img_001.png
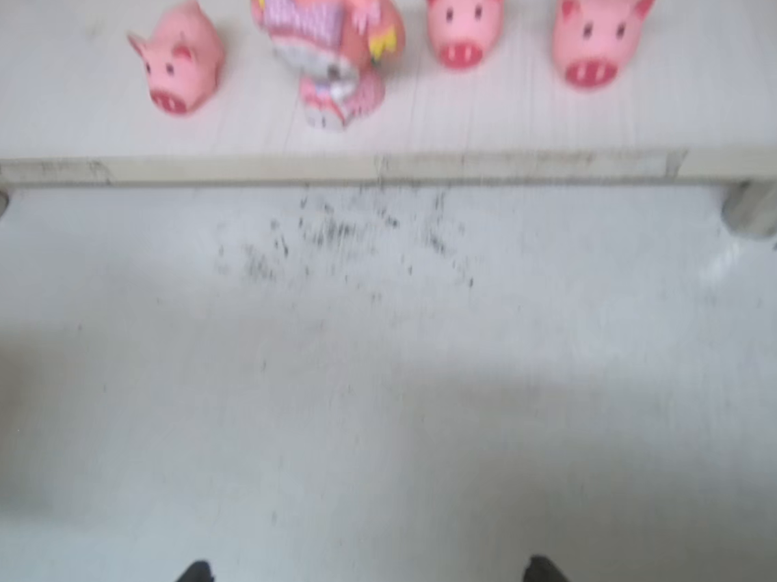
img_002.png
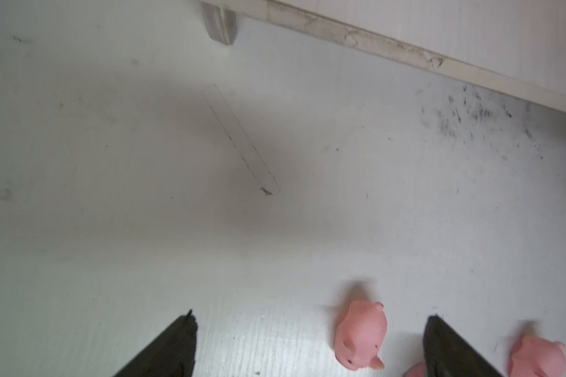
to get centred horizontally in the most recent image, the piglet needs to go left.
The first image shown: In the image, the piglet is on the left.
